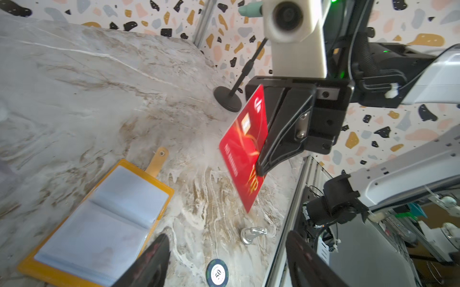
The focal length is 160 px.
- From the gripper's fingertips, what is the position of the red credit card, in metres? Axes: x right, y forward, z up.
= (0.012, 0.015, 0.052)
- Tell me the x, y, z offset in metres from the gripper's fingertips to the poker chip, along camera axes x right, y forward, z up.
= (-0.014, 0.171, -0.136)
